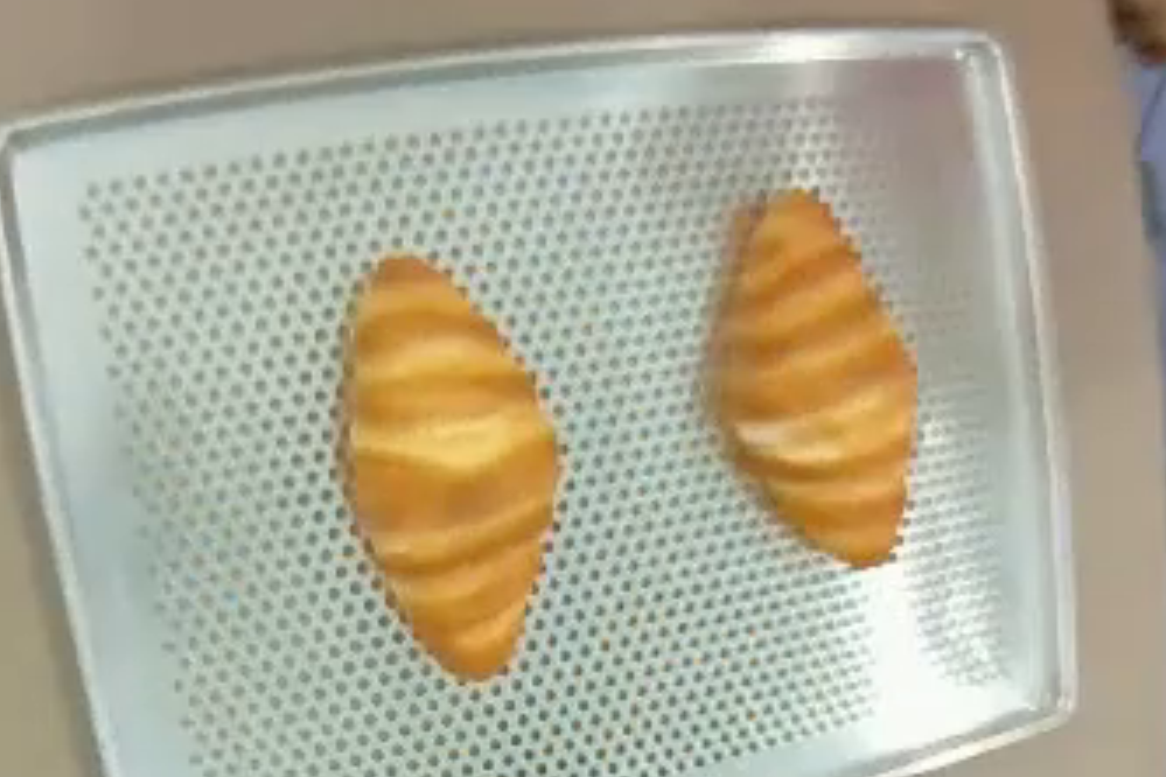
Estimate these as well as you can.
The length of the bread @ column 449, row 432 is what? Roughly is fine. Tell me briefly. Estimated 13 centimeters.
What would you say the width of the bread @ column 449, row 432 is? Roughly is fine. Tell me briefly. Something like 7 centimeters.
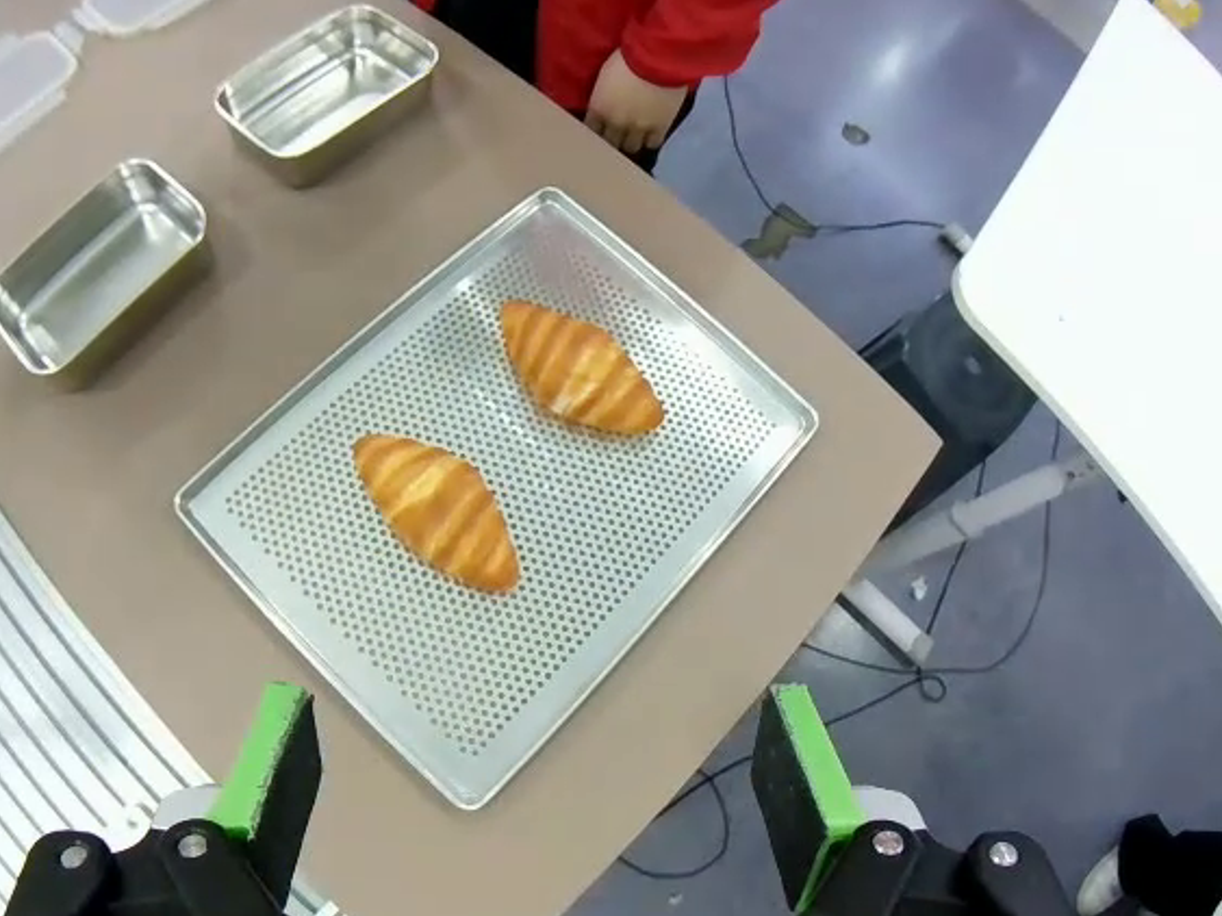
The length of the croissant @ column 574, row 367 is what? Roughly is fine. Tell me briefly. Estimated 12 centimeters.
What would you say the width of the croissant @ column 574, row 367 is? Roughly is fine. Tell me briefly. Something like 7 centimeters.
